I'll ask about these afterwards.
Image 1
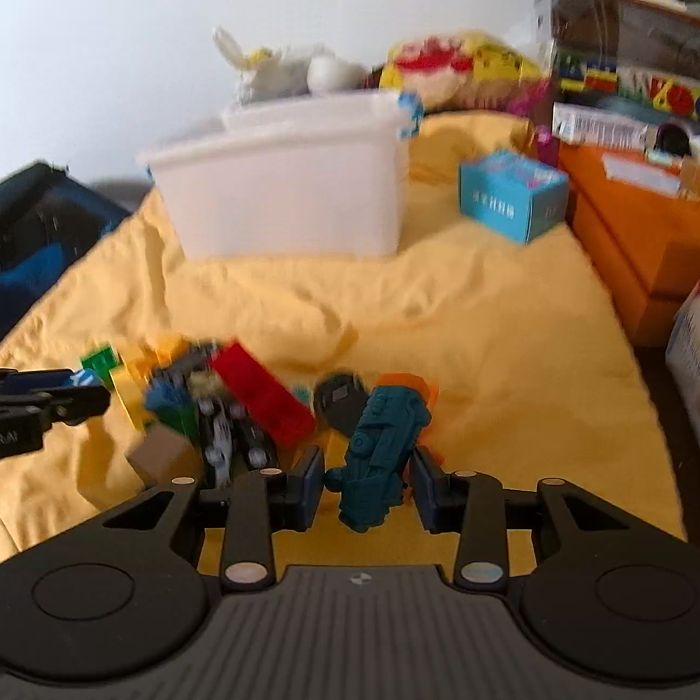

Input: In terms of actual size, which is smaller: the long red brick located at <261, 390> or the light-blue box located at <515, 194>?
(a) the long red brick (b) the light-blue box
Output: (a)
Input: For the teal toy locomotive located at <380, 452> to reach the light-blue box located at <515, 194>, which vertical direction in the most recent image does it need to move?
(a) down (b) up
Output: (b)
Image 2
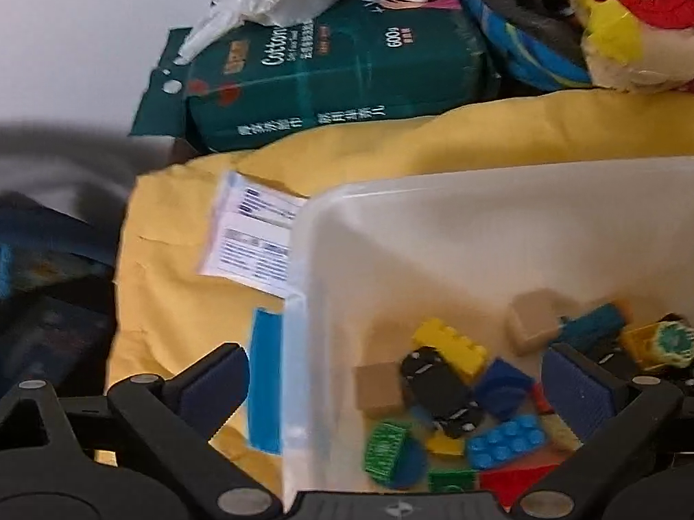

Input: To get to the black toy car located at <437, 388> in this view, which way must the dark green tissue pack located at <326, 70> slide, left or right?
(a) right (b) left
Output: (a)
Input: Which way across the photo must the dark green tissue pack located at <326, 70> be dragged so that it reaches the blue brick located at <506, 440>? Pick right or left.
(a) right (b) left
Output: (a)
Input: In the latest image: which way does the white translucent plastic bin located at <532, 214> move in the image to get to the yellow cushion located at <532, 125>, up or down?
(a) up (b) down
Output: (a)
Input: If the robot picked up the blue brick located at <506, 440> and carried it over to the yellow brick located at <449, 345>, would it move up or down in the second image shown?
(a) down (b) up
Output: (b)
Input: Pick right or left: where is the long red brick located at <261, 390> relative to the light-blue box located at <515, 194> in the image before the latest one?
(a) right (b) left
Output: (b)
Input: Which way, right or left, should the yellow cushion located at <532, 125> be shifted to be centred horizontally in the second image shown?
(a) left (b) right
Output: (a)
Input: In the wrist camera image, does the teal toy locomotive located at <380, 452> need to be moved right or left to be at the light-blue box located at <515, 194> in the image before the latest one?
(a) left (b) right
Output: (b)
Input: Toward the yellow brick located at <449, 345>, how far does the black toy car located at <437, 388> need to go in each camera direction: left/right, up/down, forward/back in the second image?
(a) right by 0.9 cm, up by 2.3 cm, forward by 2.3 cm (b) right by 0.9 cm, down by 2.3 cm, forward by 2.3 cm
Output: (a)
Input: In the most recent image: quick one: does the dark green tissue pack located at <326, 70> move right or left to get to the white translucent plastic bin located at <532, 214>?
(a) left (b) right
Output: (b)
